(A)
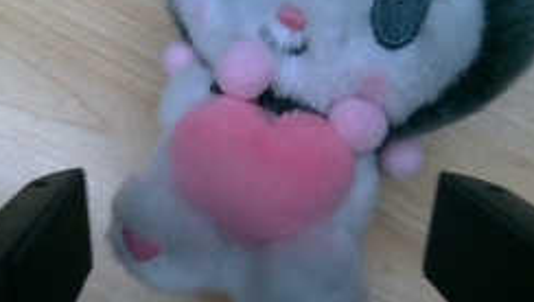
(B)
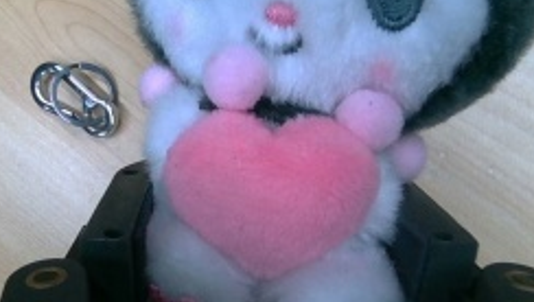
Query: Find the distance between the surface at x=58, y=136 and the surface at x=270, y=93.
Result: 18.9 centimetres.
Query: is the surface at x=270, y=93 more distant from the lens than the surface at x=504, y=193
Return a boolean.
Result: False
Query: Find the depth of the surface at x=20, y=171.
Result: 22.4 centimetres.
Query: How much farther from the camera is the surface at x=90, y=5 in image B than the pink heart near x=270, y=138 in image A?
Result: 14.8 centimetres.
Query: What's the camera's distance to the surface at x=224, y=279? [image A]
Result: 8.6 centimetres.
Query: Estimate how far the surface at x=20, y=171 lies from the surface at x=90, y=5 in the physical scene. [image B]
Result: 8.8 centimetres.
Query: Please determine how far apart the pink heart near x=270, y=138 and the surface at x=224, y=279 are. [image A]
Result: 2.8 centimetres.
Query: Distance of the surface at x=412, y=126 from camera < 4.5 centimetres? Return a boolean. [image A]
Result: False
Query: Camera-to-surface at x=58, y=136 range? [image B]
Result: 22.3 centimetres.
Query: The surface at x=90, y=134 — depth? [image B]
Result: 21.6 centimetres.
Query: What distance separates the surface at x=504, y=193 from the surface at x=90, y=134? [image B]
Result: 18.2 centimetres.
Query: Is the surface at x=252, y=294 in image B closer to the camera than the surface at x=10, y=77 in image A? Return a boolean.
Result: True
